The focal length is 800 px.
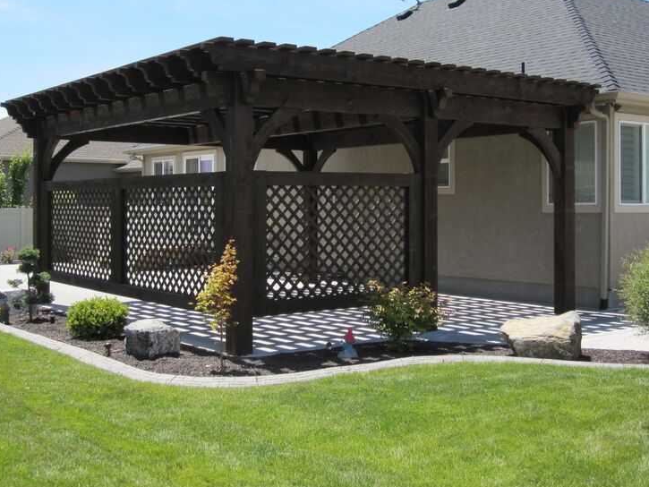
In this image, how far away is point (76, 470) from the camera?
174 inches

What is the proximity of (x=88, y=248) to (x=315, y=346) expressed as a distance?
4.27 meters

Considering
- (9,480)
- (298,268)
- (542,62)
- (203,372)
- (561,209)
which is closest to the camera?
(9,480)

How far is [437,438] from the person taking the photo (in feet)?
16.3

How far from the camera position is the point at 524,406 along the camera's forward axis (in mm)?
5497

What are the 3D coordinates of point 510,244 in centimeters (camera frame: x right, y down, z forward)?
(297, 2, 1272)

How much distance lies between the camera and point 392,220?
10132mm

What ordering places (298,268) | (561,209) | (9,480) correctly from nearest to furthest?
(9,480)
(298,268)
(561,209)

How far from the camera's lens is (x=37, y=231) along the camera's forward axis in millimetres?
12919

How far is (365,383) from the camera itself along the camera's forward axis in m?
6.39

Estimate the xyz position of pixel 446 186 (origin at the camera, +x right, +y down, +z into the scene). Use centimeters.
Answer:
(209, -98, 1368)

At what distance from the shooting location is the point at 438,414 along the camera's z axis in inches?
215

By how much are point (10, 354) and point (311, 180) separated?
3535 mm

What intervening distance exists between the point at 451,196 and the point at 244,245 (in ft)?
21.3

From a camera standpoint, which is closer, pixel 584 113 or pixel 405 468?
pixel 405 468

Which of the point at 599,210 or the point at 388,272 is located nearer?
the point at 388,272

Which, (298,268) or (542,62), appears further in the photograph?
(542,62)

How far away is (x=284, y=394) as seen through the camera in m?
6.13

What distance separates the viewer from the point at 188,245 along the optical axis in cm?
894

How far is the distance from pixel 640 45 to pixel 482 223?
4.28m

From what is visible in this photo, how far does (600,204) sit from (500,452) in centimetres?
769

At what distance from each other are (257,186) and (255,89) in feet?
3.41

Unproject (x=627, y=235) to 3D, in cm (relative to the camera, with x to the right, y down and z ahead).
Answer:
(446, -11, 1175)
